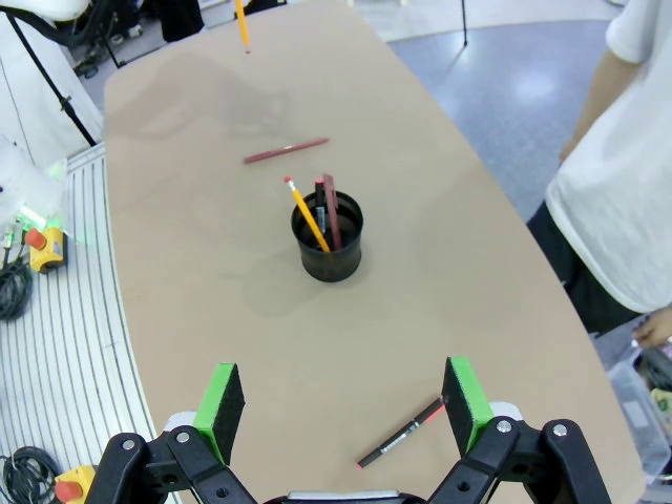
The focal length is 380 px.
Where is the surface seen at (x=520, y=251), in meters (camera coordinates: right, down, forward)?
(0.269, -0.014, 0.514)

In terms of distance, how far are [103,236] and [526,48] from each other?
105.24 inches

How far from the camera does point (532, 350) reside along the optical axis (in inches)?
18.06

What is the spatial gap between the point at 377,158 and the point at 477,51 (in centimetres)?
207.2

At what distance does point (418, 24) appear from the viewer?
219.0 centimetres

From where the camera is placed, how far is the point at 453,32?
7.080ft

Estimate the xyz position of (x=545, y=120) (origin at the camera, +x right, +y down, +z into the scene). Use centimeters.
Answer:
(119.1, -80.1, 184.1)

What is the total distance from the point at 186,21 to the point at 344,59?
4.729ft

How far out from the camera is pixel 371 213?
54.6cm

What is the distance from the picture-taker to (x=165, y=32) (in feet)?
5.274

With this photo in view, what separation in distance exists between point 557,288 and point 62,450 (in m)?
0.911

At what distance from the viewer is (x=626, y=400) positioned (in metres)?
1.152

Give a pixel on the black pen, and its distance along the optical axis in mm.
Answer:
(402,434), 420 mm

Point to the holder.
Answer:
(327, 240)

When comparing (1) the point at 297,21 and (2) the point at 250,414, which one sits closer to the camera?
(2) the point at 250,414

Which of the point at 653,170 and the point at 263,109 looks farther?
the point at 263,109

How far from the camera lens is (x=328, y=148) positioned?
0.595 m

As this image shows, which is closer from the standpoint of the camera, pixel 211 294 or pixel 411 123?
pixel 211 294

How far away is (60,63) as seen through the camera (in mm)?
1341
